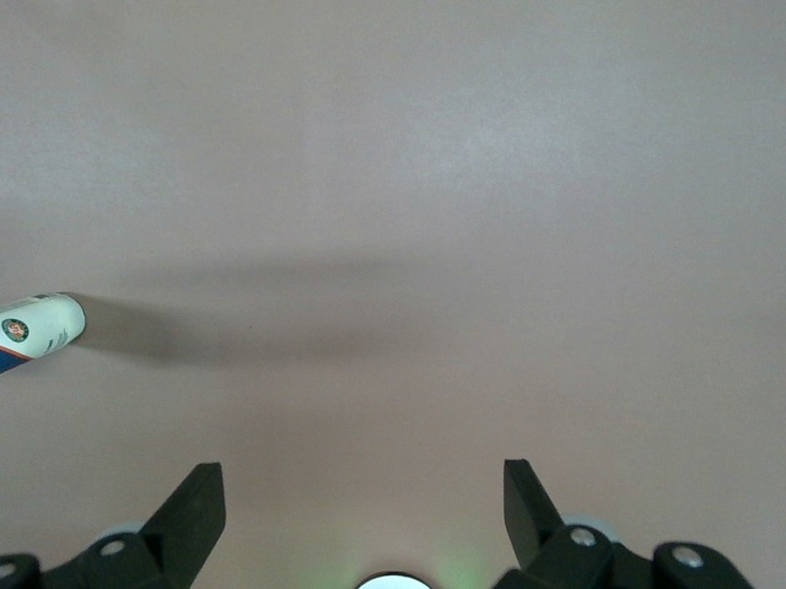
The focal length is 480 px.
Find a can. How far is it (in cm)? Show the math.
Pixel: (37, 324)
Edge pixels: (25, 298), (46, 353)
Size in pixels = √((46 - 25)² + (353 - 298)²) = 59 px
Physical size ≈ 7.1 cm
Distance = focal length × physical size / size in pixels = 480 × 7.1 / 59 = 57.8 cm
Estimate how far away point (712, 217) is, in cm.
57.6
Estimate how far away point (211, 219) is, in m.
0.601
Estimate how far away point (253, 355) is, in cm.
63.7
